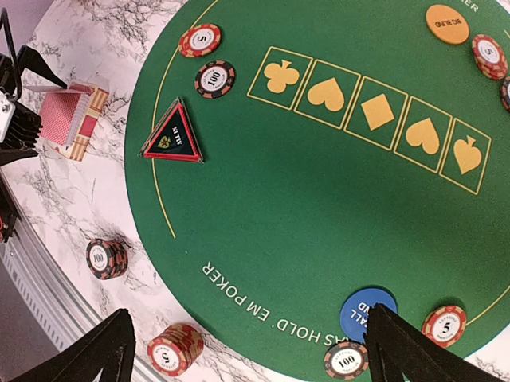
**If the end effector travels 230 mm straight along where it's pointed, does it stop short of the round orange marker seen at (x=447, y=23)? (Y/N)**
N

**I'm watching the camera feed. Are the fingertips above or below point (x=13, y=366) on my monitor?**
The fingertips appear above point (x=13, y=366) in the frame.

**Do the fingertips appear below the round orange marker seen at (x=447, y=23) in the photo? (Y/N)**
Y.

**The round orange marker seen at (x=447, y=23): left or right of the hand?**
Right, judging by the image.

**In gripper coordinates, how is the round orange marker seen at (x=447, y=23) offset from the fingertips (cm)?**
It's 19.7 cm to the right, 15.3 cm up and 17.8 cm forward in the gripper's frame.

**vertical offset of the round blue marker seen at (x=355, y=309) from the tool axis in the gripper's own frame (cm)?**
The TCP, moving up or down in the gripper's frame to center on the round blue marker seen at (x=355, y=309), needs to go 8.7 cm down.

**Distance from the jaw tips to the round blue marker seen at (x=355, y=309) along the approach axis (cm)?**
That'd be 7.1 cm.

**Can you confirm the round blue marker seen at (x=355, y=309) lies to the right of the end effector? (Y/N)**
Y

